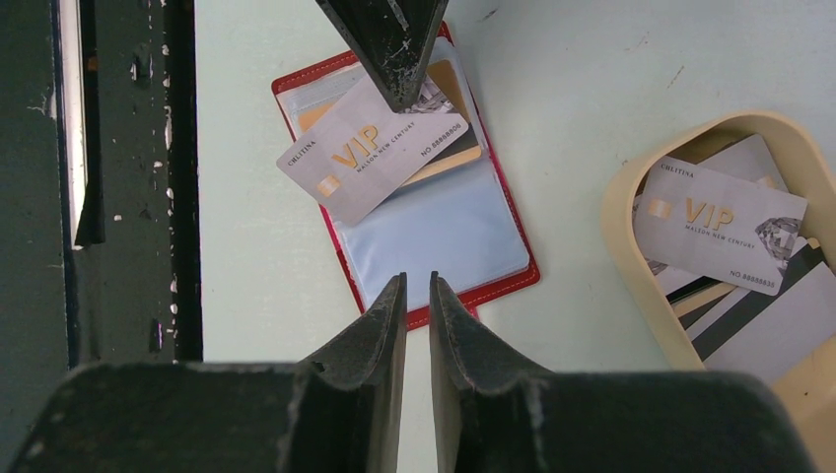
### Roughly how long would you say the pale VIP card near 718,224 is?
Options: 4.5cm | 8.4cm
8.4cm

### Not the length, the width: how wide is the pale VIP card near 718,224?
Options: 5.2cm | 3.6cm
5.2cm

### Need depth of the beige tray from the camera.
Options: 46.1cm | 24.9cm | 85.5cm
24.9cm

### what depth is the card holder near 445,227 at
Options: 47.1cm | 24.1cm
24.1cm

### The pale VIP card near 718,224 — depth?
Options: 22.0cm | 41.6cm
22.0cm

